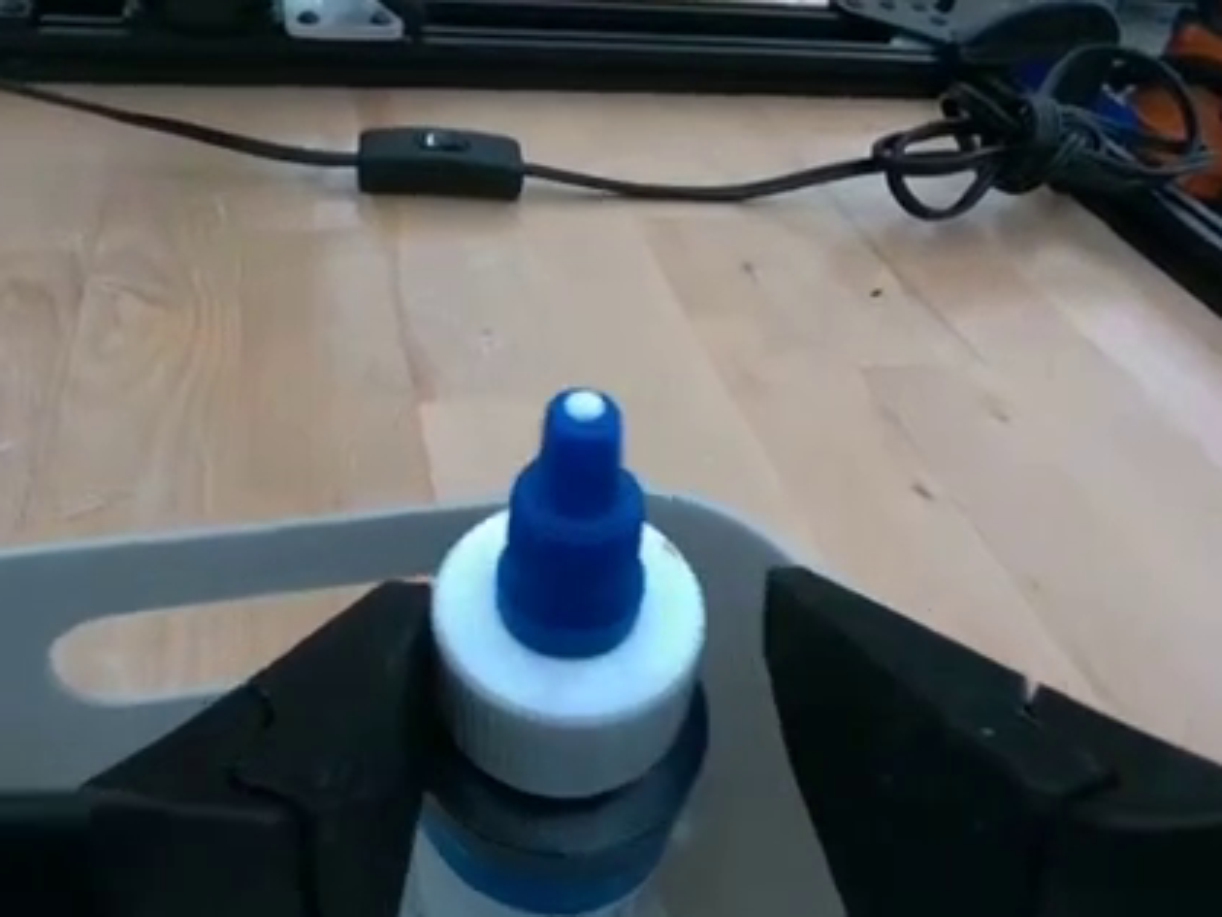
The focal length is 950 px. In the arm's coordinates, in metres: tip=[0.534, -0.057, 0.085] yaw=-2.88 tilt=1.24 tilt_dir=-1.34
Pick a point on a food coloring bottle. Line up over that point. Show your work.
Food coloring bottle: at (568, 598)
Where the gripper would land: (606, 602)
Error right in the image ≈ -0.007 m
Error up in the image ≈ -0.014 m
Image right, in the arm's axes = (cos(yaw), sin(yaw)) = (cos(-2.88), sin(-2.88)) = (-0.966, -0.259)
Image up, in the arm's axes = (-sin(yaw), cos(yaw)) = (0.259, -0.966)
Move = error right * image right + error up * image up = -0.007 * (-0.966, -0.259) + (-0.014) * (0.259, -0.966) = (0.003, 0.015) m
Goal = tip + move = (0.534, -0.057) + (0.003, 0.015) = (0.537, -0.042) m
Distance to move = sqrt(0.003^2 + 0.015^2) = 0.015 m
Lined up before the move (within 0.02 m)? 0.015 < 0.02, so yes
